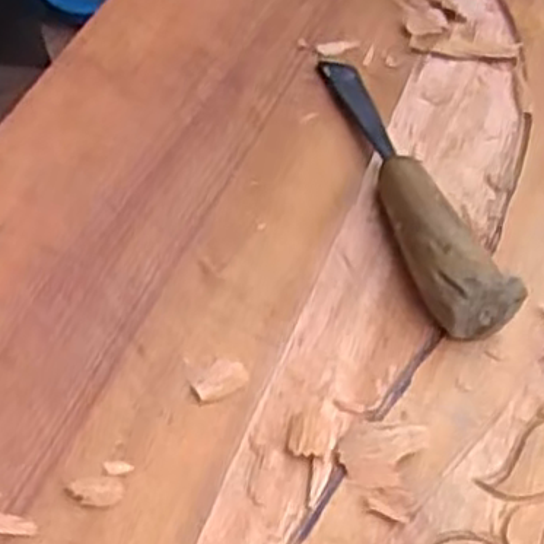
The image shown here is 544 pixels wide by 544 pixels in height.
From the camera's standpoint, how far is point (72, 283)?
1.513ft

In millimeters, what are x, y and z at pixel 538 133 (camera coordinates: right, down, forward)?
(166, -86, 581)

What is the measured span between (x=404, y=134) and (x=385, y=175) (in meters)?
0.057

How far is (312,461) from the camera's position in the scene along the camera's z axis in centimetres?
42.4

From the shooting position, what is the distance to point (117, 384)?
1.420ft

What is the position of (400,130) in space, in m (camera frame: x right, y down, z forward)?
(0.076, -0.084, 0.561)

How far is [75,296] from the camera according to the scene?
0.456 m

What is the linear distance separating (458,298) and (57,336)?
186mm

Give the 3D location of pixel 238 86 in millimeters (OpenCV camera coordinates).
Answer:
(-18, -107, 557)

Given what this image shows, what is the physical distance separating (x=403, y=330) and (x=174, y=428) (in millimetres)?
126

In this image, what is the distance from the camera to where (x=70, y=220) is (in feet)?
1.592

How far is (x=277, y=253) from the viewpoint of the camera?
491mm

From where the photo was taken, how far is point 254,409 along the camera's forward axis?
440 millimetres

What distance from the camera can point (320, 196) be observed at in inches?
20.29

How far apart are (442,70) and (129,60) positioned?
0.193 meters

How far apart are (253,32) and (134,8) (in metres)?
0.072

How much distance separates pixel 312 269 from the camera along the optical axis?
49.0 centimetres

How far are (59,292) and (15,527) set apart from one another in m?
0.114
